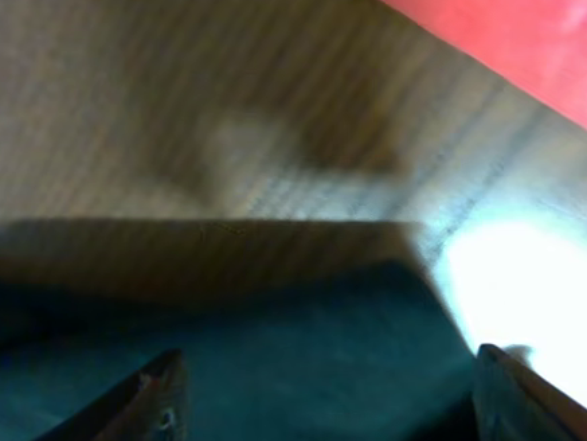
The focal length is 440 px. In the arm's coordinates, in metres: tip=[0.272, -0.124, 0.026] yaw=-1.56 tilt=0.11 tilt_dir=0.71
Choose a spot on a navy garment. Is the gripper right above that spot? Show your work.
Navy garment: at (329, 367)
Where the gripper would land: (333, 328)
Error right in the image ≈ -0.001 m
Error up in the image ≈ -0.012 m
Image right, in the arm's axes = (cos(yaw), sin(yaw)) = (cos(-1.56), sin(-1.56)) = (0.011, -1.000)
Image up, in the arm's axes = (-sin(yaw), cos(yaw)) = (1.000, 0.011)
Move = error right × image right + error up × image up = -0.001 × (0.011, -1.000) + (-0.012) × (1.000, 0.011) = (-0.012, 0.001) m
Target = tip + move = (0.272, -0.124) + (-0.012, 0.001) = (0.260, -0.123) m
Length of the move = √((-0.012)² + 0.001²) = 0.012 m
Lined up (within 0.02 m)? 0.012 < 0.02, so yes
